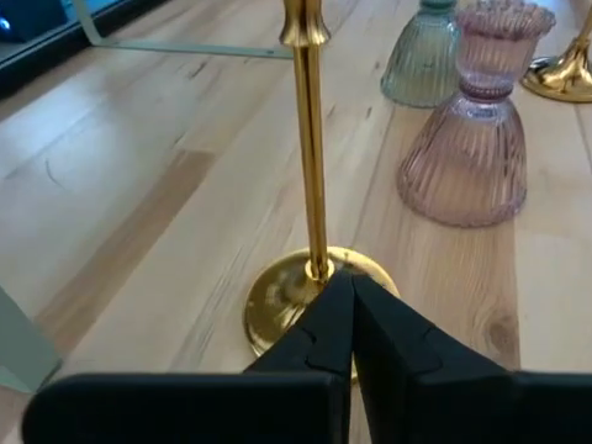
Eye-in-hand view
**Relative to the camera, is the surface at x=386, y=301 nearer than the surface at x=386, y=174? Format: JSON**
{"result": true}

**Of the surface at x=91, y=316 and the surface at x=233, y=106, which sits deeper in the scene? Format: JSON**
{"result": "surface at x=233, y=106"}

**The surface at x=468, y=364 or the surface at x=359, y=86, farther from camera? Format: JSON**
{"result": "surface at x=359, y=86"}

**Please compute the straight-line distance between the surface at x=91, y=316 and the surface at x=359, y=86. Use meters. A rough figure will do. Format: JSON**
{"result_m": 0.25}

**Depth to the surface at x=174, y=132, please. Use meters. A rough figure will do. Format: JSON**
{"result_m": 0.30}

